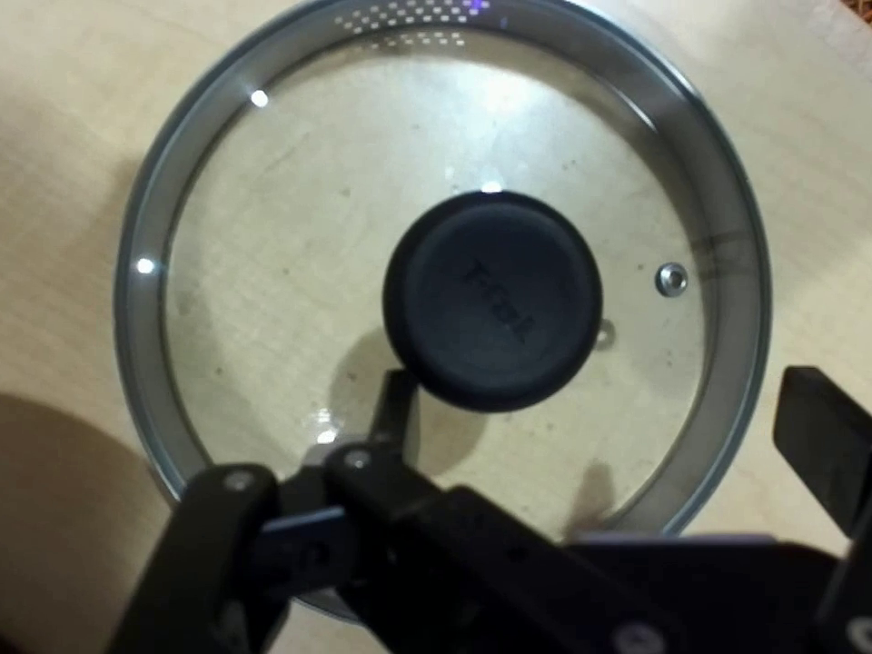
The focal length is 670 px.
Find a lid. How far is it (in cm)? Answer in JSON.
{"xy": [420, 243], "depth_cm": 15.5}
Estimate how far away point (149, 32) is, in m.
0.231
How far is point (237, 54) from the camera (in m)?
0.215
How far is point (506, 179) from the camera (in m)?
0.249
